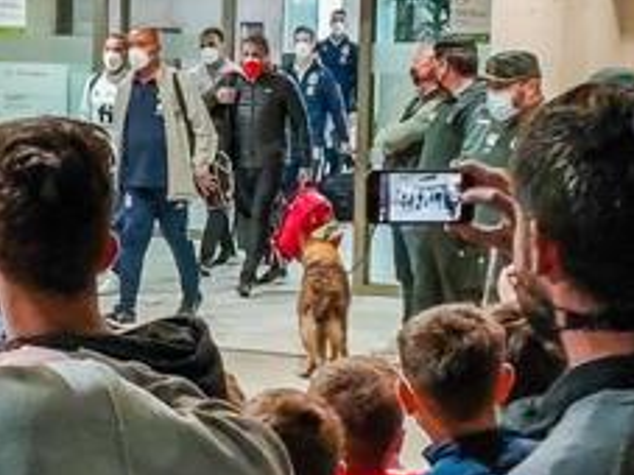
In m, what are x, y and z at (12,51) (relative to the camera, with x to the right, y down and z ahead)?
(-2.05, -1.25, 11.42)

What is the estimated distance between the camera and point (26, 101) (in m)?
11.3

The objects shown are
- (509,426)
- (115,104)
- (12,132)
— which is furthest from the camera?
(115,104)

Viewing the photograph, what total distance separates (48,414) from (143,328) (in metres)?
0.36

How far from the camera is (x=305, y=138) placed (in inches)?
414

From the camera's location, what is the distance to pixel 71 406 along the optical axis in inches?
75.2

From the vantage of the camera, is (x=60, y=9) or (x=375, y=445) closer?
(x=375, y=445)

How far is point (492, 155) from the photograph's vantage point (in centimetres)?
677

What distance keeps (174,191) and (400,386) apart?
6259 millimetres

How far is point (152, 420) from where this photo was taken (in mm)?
1961

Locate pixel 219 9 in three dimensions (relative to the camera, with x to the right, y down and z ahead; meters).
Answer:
(-0.66, -1.53, 11.46)

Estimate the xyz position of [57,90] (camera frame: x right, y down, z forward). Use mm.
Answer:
(-1725, -973, 11287)

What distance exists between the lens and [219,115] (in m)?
10.6

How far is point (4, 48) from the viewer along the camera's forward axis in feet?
37.5

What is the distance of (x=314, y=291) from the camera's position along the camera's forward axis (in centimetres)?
691

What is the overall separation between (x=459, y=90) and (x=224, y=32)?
413 centimetres

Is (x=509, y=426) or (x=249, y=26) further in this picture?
(x=249, y=26)

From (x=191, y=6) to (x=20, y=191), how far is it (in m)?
9.57

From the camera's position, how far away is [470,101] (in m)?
7.07

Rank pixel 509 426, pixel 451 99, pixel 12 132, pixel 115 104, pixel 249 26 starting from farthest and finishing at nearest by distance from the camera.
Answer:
pixel 249 26, pixel 115 104, pixel 451 99, pixel 509 426, pixel 12 132

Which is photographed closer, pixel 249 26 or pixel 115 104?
pixel 115 104

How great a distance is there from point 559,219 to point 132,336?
0.73 metres

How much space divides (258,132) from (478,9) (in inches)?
59.9
